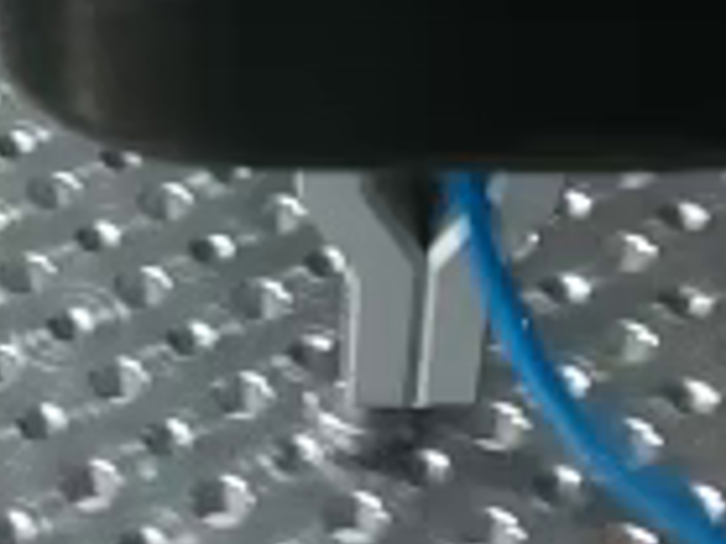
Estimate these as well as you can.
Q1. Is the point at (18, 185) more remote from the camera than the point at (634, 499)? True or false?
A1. True

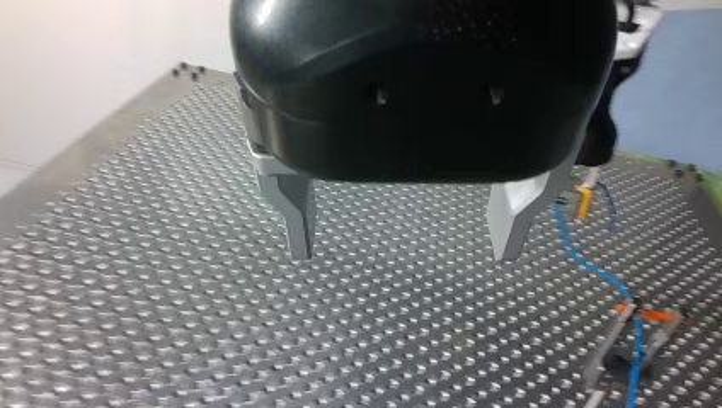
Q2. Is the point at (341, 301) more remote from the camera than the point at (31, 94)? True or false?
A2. False

